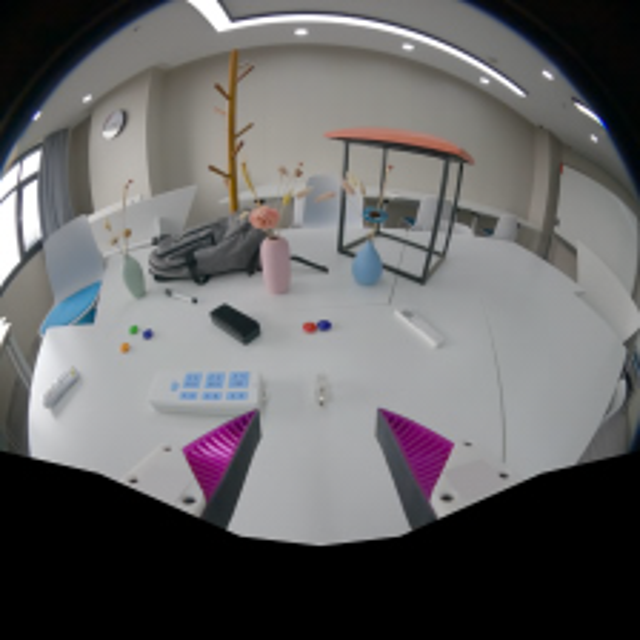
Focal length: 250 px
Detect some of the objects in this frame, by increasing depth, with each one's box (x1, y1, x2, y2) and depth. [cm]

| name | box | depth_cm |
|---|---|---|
| white remote control | [149, 369, 263, 417] | 38.4 |
| black case | [211, 306, 260, 343] | 52.3 |
| white remote control | [394, 309, 443, 349] | 59.2 |
| green vase | [123, 254, 146, 297] | 61.2 |
| pink vase | [260, 237, 291, 294] | 62.8 |
| blue vase | [351, 240, 383, 286] | 69.3 |
| gray backpack | [149, 217, 266, 286] | 71.7 |
| blue white chair | [294, 174, 363, 229] | 160.1 |
| blue white chair | [483, 214, 520, 243] | 243.3 |

